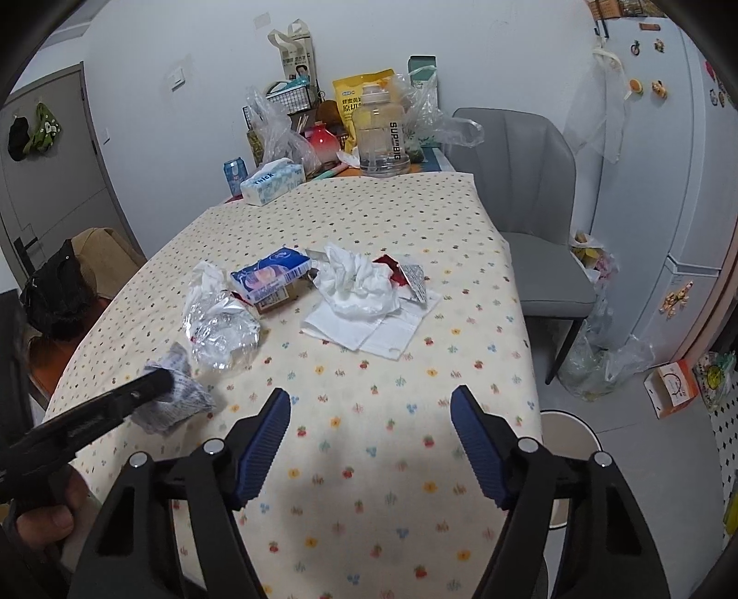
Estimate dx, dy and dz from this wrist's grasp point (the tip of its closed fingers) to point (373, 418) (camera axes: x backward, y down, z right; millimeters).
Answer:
(-60, 35, 2)

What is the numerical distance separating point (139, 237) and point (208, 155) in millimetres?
880

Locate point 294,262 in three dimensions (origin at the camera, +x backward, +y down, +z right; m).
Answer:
(-0.273, -0.053, -0.075)

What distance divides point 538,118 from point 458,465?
112.0 cm

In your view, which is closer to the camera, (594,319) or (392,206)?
(392,206)

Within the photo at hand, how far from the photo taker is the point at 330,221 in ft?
1.430

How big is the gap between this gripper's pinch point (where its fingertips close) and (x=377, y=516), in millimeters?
84

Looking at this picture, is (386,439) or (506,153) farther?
(506,153)

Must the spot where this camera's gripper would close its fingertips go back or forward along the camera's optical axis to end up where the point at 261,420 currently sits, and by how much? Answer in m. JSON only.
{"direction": "back", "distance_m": 0.040}

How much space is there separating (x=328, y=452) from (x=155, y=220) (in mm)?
1790

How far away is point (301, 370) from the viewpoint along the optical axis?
0.229 meters

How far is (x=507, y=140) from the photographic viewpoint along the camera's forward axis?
0.764 metres

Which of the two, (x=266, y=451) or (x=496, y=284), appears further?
(x=496, y=284)

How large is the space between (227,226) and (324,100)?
695mm

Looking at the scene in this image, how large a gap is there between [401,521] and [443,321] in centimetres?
16.8

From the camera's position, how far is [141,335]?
304mm

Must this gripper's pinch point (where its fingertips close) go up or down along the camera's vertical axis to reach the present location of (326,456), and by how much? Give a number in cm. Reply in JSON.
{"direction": "down", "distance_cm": 5.8}

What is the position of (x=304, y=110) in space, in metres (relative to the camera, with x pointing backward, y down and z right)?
(-0.766, -0.704, -0.221)

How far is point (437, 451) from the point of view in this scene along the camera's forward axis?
164 mm

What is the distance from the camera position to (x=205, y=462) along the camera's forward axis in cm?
6.4

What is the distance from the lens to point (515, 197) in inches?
33.37

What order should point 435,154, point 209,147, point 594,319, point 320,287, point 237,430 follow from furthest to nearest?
1. point 209,147
2. point 594,319
3. point 435,154
4. point 320,287
5. point 237,430

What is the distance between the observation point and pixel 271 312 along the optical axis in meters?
0.292

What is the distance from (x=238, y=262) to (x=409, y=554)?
16.20 inches

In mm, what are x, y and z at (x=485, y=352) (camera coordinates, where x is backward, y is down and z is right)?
(-214, 29, 94)

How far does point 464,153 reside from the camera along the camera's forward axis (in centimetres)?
78.7

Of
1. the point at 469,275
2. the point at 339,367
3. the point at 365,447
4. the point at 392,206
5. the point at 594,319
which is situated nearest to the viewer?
the point at 365,447
